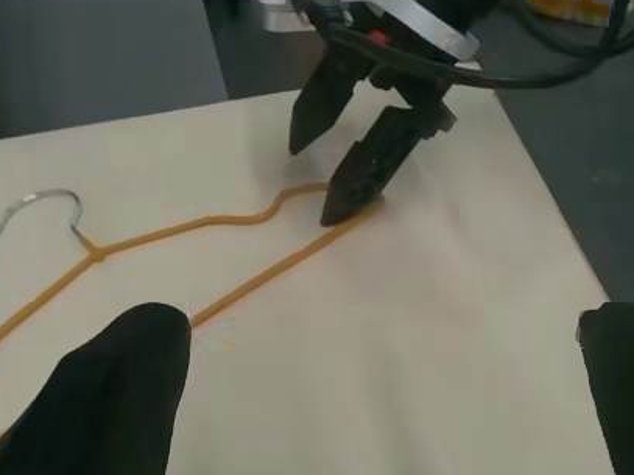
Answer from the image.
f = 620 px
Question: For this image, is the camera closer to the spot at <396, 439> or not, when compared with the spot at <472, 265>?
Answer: Yes

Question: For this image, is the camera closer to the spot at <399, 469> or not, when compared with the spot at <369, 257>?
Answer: Yes

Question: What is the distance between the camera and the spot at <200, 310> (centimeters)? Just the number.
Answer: 30.4

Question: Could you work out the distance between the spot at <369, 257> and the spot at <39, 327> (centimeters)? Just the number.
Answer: 17.6

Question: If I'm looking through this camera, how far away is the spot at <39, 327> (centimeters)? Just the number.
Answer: 32.1

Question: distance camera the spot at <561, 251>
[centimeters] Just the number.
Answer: 29.0

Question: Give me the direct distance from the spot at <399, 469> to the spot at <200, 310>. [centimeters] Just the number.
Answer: 13.3

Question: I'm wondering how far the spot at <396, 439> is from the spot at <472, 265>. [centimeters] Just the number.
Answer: 10.1

